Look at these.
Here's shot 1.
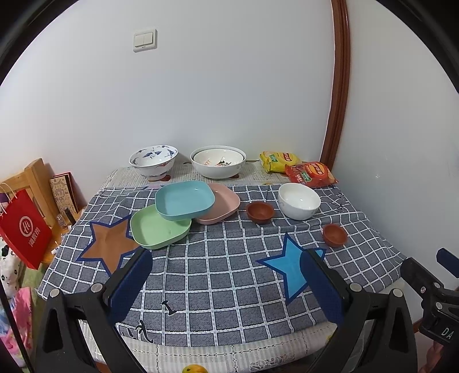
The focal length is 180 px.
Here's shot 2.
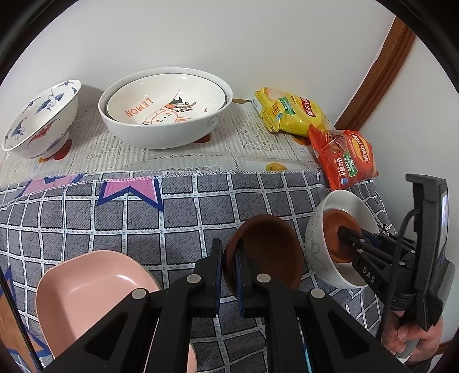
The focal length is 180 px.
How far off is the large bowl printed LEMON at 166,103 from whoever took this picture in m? 0.270 m
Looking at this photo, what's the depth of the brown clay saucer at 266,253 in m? 0.135 m
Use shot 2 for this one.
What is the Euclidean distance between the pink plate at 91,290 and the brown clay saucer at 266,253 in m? 0.167 m
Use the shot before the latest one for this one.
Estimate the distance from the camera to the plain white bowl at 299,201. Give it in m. 0.483 m
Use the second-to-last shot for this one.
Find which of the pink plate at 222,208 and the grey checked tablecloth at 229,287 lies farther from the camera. The pink plate
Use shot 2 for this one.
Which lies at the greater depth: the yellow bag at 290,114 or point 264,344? The yellow bag at 290,114
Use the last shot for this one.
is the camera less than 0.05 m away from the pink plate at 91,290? No
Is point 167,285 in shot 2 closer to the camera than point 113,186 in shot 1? Yes
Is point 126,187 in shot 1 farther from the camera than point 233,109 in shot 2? Yes
